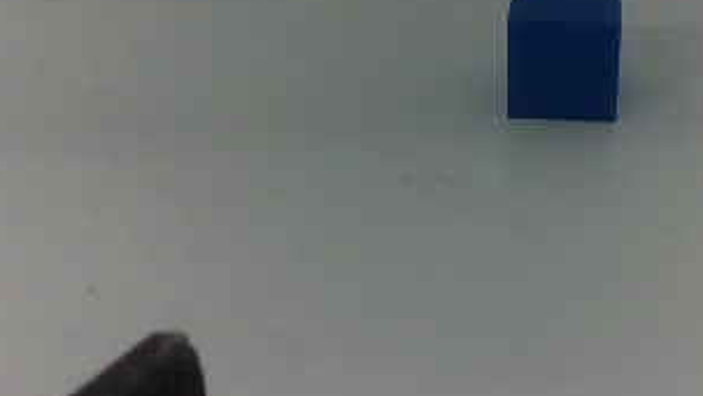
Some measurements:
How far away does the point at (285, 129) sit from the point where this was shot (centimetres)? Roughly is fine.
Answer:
Estimated at 49 cm.
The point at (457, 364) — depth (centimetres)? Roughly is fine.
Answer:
Somewhere near 35 cm.
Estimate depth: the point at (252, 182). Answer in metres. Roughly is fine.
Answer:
Estimated at 0.46 m.
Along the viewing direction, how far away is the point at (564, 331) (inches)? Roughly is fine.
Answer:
Roughly 14 in from the viewpoint.
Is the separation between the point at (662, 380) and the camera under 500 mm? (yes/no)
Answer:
yes
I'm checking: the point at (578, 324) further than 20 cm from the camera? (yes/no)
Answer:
yes
